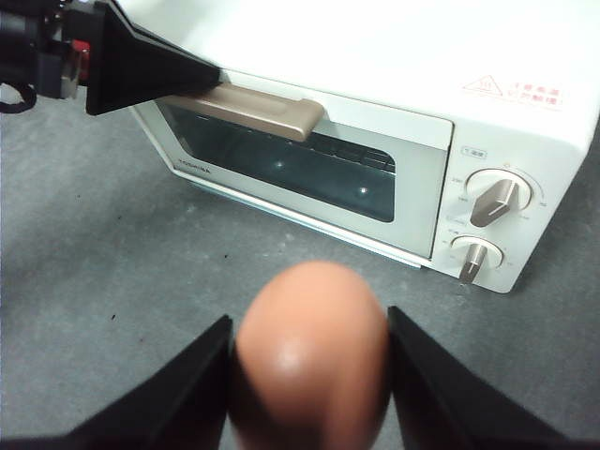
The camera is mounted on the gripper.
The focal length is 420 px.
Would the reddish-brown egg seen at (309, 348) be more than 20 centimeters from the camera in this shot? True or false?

false

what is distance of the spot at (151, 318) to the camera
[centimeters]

approximately 41.1 centimeters

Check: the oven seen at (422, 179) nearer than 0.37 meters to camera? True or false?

true

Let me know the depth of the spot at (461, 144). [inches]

approximately 9.3 inches

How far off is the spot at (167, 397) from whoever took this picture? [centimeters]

approximately 7.8 centimeters

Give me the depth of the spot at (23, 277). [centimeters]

approximately 46.1 centimeters

